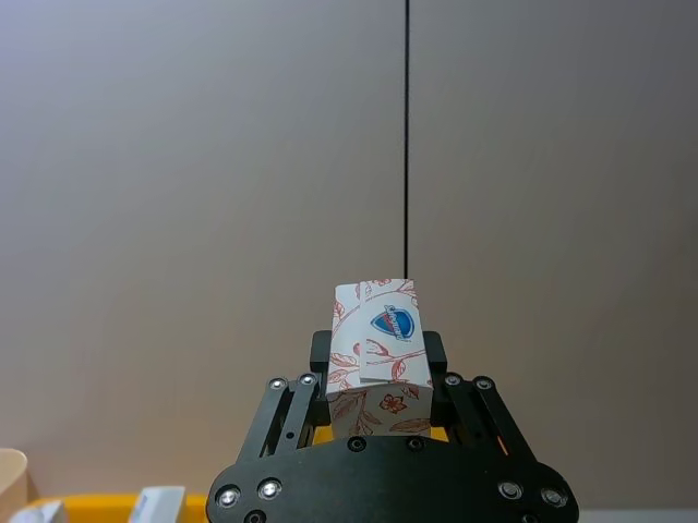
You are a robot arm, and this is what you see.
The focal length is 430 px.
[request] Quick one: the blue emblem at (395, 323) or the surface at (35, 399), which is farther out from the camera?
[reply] the surface at (35, 399)
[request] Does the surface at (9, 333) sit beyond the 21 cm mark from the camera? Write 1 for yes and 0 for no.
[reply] 1
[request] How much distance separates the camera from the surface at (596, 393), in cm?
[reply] 44.1 cm
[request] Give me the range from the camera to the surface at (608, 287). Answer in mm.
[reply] 421 mm
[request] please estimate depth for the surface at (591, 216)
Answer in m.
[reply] 0.409 m
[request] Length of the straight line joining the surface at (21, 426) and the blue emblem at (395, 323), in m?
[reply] 0.498 m
